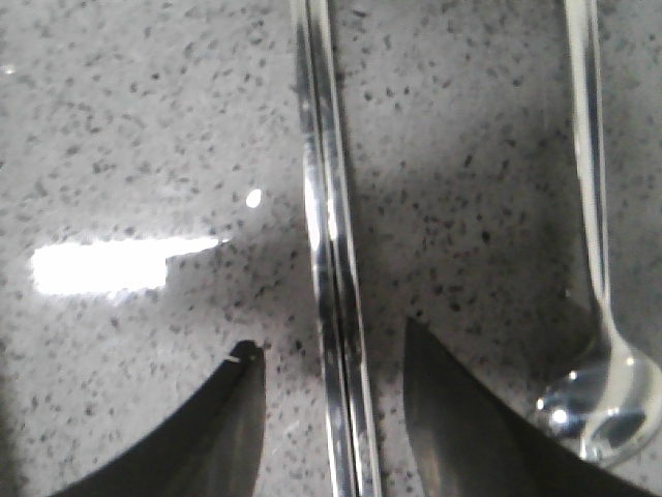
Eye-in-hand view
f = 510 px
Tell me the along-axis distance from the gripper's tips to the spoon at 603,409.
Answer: 0.021m more.
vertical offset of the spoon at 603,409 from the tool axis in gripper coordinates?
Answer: Move the gripper 0.025m down.
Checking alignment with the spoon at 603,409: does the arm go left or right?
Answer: I'm going with right.
